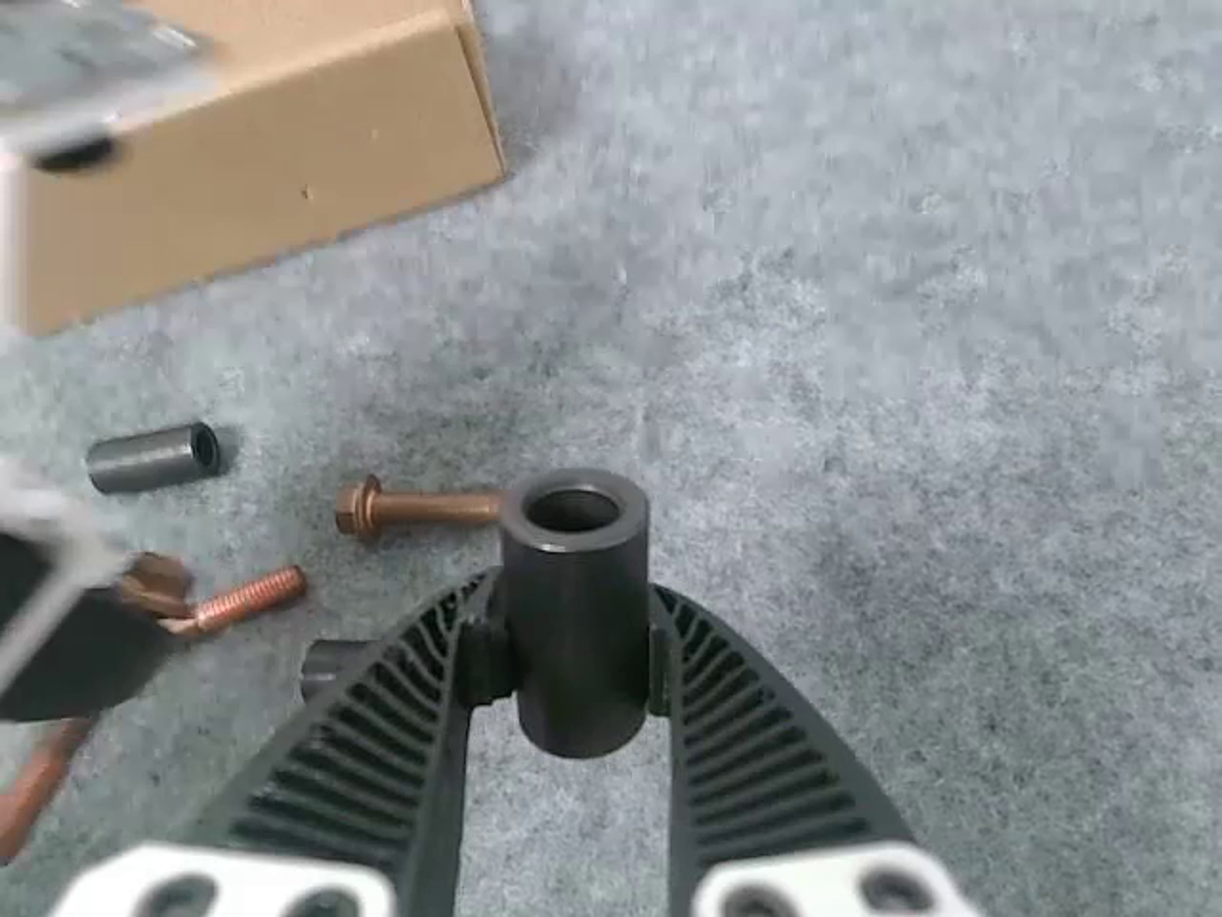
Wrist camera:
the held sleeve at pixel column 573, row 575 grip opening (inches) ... 0.8
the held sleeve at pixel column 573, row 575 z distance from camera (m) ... 0.108
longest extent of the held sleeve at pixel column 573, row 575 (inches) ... 1.6
